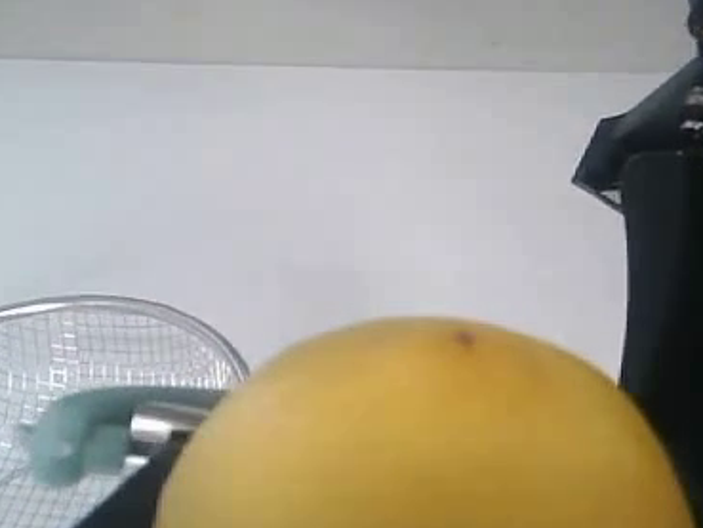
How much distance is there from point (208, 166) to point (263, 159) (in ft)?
0.13

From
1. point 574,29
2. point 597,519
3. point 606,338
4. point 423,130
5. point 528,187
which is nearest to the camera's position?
point 597,519

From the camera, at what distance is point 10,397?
0.44 metres

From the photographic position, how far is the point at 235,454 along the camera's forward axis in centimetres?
8.9

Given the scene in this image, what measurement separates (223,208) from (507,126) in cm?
20.7

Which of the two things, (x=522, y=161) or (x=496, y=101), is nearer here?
(x=522, y=161)

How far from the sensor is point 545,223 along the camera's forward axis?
55.9cm

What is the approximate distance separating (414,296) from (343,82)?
278 mm

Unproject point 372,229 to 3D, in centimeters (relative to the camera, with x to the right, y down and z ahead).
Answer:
(1.3, -2.1, 57.8)

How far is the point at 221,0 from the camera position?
92.3 centimetres

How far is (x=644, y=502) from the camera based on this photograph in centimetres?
8.6

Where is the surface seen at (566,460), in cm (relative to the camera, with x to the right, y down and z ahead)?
(2.0, 1.8, 8.4)

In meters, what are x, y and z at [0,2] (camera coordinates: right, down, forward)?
(-0.351, -0.263, 0.977)

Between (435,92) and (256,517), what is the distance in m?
0.65

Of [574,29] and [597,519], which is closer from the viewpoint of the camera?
[597,519]

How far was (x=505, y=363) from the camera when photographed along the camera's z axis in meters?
0.09

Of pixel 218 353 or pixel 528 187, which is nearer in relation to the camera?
pixel 218 353

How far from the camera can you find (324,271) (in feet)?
1.81

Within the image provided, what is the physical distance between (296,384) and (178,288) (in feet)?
1.56

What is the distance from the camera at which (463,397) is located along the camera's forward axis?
0.09 metres

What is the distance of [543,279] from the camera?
518 millimetres

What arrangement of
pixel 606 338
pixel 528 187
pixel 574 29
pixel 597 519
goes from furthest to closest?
pixel 574 29 → pixel 528 187 → pixel 606 338 → pixel 597 519
